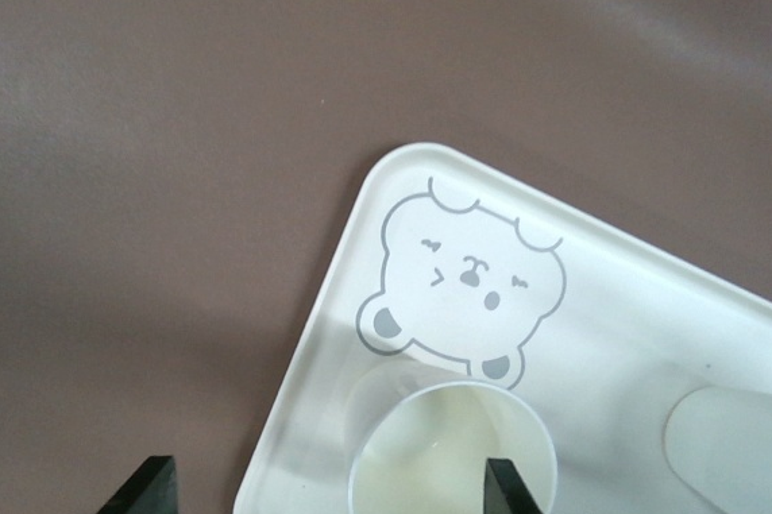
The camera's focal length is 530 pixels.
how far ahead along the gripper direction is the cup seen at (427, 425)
Looks like 9.2 centimetres.
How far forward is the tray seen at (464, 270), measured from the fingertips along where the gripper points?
Looks like 10.1 centimetres.
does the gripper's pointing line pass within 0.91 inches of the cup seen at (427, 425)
no
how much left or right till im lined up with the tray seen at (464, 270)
Roughly 6.0 centimetres right.
